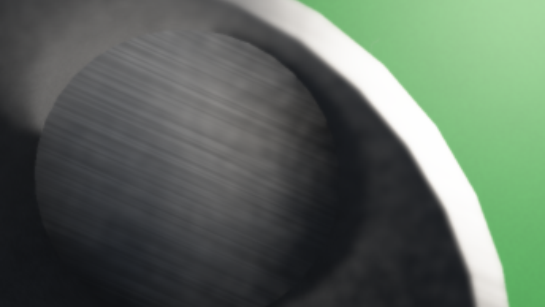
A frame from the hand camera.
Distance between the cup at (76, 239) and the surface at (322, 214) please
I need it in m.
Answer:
0.046
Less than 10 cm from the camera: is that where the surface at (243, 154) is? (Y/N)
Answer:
N.
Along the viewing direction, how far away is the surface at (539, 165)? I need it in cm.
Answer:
20.0
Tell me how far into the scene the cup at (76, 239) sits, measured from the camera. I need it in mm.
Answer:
203
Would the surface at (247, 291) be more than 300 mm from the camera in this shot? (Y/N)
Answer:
N.
